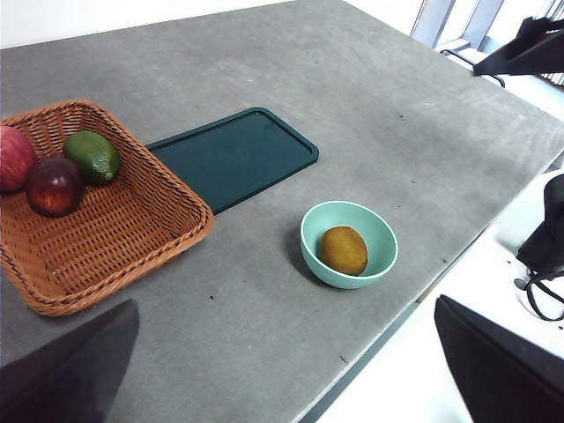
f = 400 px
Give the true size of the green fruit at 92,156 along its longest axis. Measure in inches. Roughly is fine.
around 3 inches

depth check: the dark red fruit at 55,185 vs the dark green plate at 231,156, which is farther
the dark green plate

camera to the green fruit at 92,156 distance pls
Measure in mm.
around 483 millimetres

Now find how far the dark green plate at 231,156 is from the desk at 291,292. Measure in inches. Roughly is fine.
around 10 inches

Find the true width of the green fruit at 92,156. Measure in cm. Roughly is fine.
around 5 centimetres

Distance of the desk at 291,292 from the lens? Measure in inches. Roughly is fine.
around 19 inches

